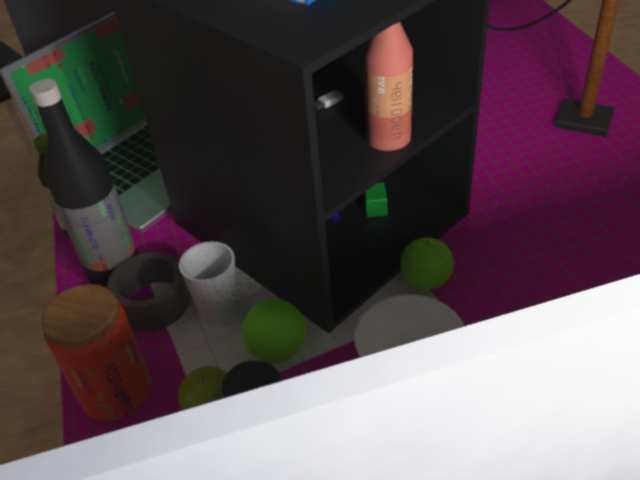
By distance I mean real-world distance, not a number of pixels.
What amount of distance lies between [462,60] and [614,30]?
2.283 metres

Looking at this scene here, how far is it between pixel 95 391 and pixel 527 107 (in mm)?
849

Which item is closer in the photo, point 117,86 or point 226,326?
point 226,326

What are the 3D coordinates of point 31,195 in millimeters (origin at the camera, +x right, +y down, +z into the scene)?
(-948, -146, 2318)

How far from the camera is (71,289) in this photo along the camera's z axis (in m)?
0.770

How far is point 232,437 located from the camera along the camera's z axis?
332mm

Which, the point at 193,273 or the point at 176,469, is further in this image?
the point at 193,273

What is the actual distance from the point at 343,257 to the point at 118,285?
11.87 inches

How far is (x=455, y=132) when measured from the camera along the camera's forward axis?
945mm

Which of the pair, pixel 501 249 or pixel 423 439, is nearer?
pixel 423 439

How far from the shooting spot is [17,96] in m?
1.058

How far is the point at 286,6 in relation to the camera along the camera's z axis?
0.719 m

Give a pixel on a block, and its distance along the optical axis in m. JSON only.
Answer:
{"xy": [376, 200], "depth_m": 1.004}

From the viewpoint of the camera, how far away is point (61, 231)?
3.511ft

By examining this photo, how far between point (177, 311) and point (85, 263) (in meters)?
0.146

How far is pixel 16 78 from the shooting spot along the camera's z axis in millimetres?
1049

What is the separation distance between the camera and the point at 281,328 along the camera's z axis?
81.6 cm

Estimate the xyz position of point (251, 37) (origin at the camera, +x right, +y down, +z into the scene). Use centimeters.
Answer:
(-6.6, -19.4, 67.5)
